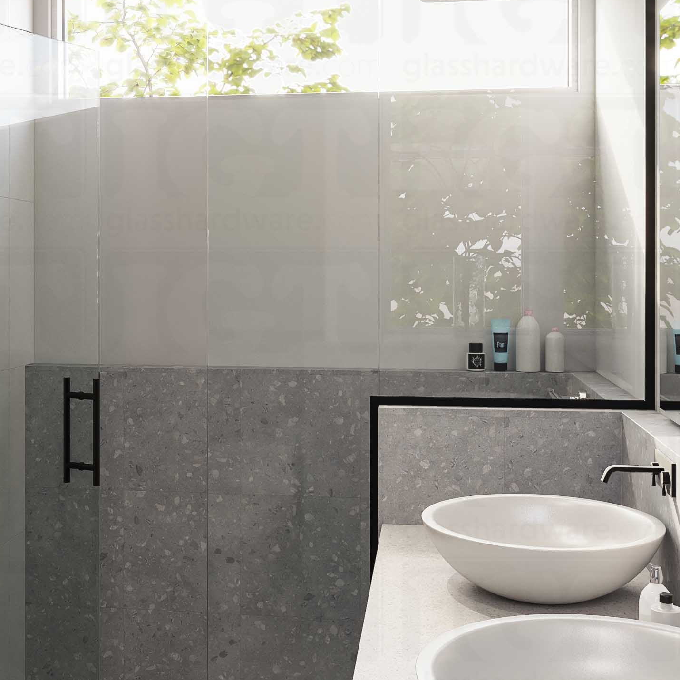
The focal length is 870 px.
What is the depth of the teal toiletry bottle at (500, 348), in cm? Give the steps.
Opposite edges: (500, 319), (500, 371)
Real span ≈ 12.8 cm
Apparent span = 371 − 319 = 52 px
Depth = focal length × real span ÷ apparent span = 870 × 12.8 ÷ 52 = 214.2 cm
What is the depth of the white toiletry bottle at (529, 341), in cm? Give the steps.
Opposite edges: (528, 310), (528, 372)
Real span ≈ 15.1 cm
Apparent span = 372 − 310 = 62 px
Depth = focal length × real span ÷ apparent span = 870 × 15.1 ÷ 62 = 211.9 cm
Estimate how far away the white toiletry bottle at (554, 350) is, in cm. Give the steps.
Opposite edges: (554, 327), (554, 373)
Real span ≈ 11.1 cm
Apparent span = 373 − 327 = 46 px
Depth = focal length × real span ÷ apparent span = 870 × 11.1 ÷ 46 = 209.9 cm
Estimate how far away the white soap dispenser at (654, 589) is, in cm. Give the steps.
Opposite edges: (660, 566), (642, 620)
Real span ≈ 8.8 cm
Apparent span = √((660 − 642)² + (620 − 566)²) = 57 px
Depth = focal length × real span ÷ apparent span = 870 × 8.8 ÷ 57 = 134.3 cm
